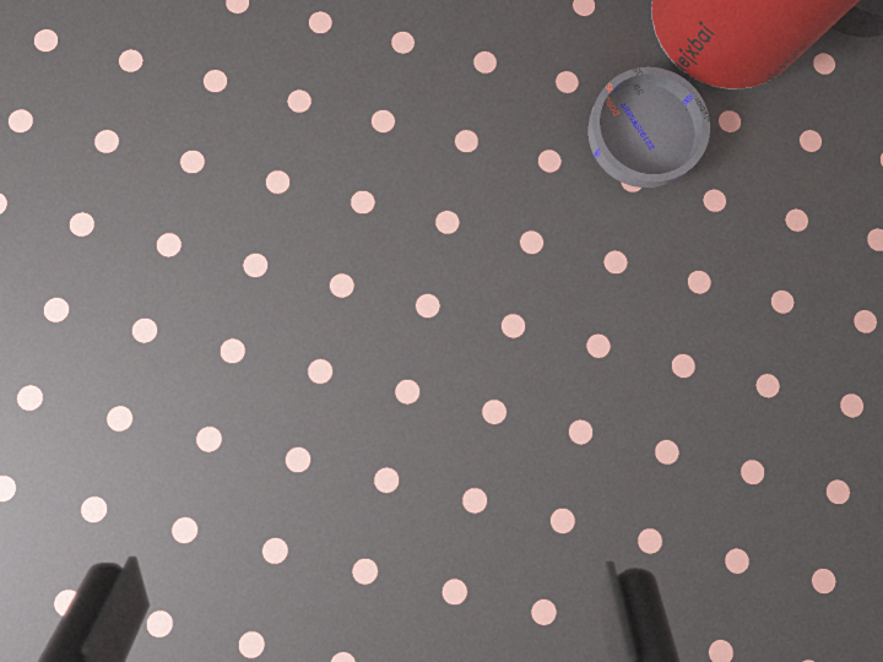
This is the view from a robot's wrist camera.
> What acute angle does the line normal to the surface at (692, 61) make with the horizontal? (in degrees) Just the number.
0
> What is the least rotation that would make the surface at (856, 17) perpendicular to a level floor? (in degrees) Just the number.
0
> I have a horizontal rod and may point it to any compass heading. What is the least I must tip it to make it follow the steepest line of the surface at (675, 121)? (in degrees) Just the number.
0
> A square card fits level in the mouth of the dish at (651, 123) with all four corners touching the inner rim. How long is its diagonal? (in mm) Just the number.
47
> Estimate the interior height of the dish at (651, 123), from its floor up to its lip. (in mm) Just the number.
9
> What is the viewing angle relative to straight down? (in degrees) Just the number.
7
